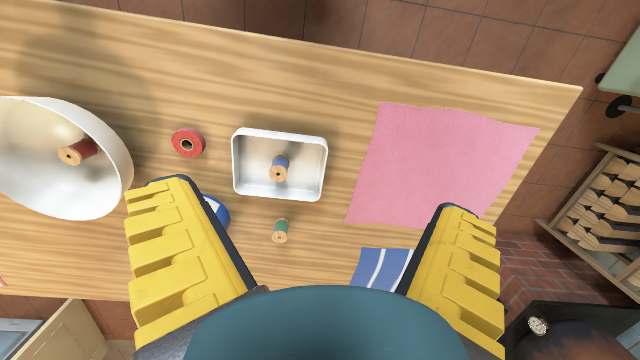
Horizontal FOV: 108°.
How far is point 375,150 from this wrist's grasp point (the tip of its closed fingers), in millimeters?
339

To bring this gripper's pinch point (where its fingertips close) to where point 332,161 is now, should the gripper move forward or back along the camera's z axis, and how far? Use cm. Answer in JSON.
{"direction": "forward", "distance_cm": 32.5}

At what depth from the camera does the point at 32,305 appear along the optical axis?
1914 mm

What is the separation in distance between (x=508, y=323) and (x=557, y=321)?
0.216 meters

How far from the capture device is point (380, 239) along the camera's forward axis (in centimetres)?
54.7

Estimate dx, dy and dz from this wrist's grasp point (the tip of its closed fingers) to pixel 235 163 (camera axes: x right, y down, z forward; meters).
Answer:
(-0.147, -0.046, 0.293)

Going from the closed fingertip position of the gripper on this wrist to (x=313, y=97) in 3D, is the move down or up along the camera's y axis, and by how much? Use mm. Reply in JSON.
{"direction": "up", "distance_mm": 152}

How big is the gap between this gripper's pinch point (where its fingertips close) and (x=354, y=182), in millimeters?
357

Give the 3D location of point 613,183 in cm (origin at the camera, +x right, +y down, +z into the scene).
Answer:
(152.9, 1.8, 121.9)

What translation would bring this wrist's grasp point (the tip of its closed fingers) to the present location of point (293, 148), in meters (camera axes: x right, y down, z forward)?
(-0.047, -0.074, 0.306)

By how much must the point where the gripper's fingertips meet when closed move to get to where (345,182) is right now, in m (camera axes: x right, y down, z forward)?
(0.052, -0.012, 0.349)

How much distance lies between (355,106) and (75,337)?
2831 mm

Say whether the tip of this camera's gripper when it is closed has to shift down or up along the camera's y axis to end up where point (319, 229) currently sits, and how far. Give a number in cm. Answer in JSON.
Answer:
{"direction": "down", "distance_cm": 9.4}

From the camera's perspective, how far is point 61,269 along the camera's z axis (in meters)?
0.569

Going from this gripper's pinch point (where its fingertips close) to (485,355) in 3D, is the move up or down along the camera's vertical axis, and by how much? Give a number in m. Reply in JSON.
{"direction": "down", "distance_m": 0.022}

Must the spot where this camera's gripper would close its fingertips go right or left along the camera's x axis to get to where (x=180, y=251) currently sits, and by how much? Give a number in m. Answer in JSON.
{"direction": "left", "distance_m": 0.038}

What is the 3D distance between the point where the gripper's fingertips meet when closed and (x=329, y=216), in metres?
0.397

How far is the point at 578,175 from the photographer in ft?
4.659

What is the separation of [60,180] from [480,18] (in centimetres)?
146.5

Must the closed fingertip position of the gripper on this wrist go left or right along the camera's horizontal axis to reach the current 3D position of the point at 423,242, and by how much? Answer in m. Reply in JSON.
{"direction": "right", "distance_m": 0.040}
